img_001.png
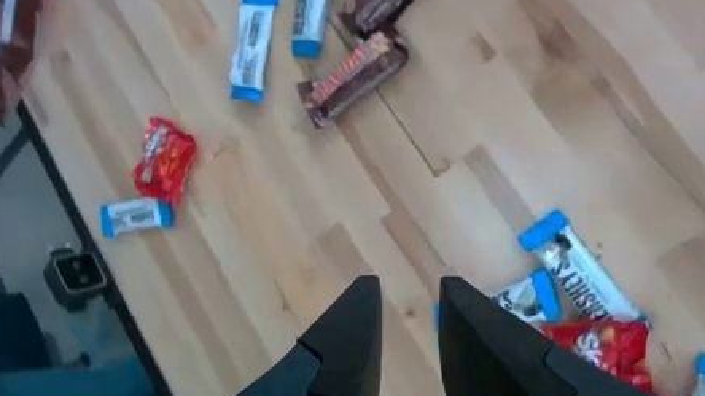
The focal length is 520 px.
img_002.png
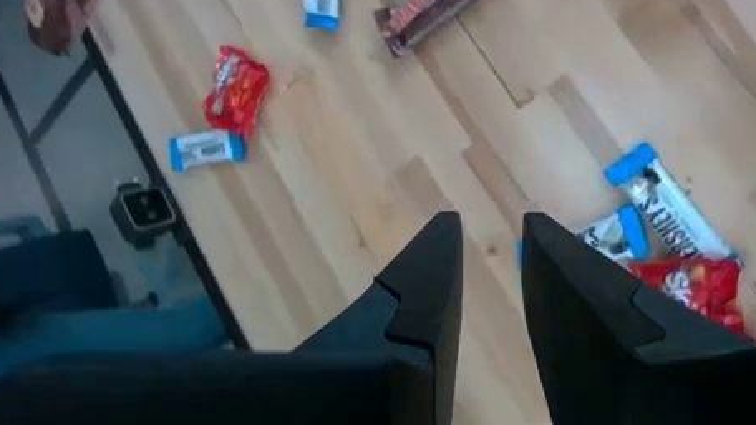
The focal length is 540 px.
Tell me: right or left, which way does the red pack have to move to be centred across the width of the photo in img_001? right
